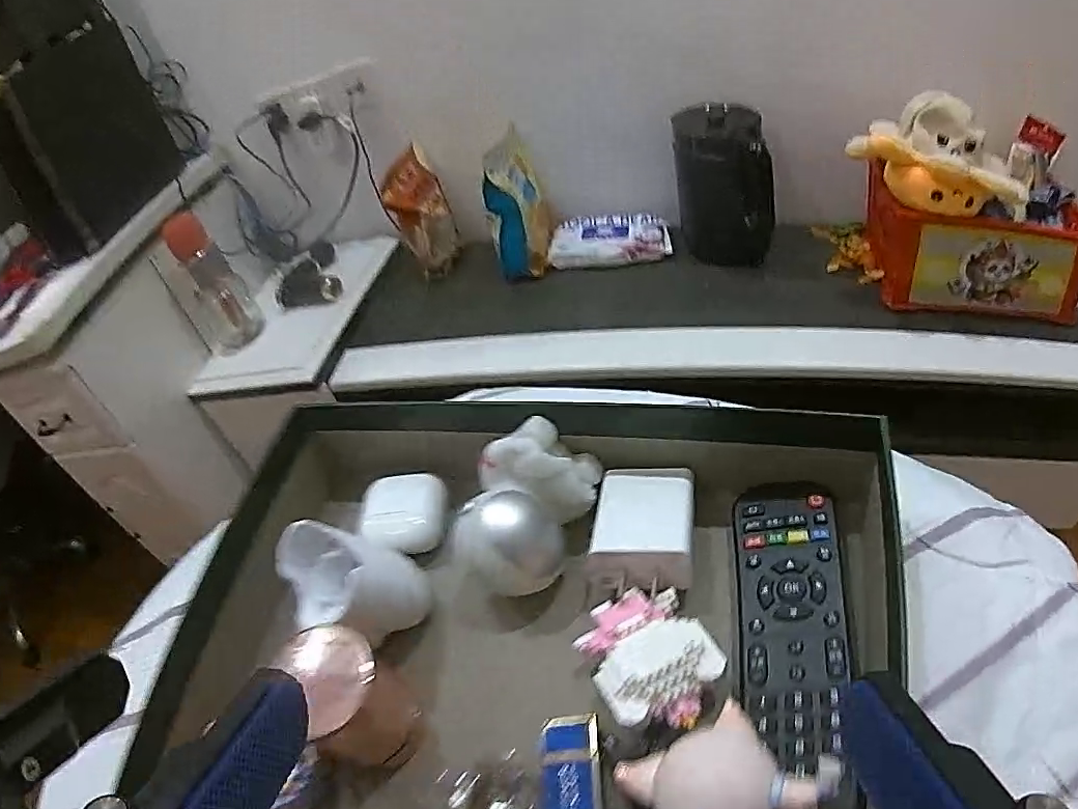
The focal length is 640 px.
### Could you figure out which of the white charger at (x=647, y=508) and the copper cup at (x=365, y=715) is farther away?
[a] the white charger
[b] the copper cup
[a] the white charger

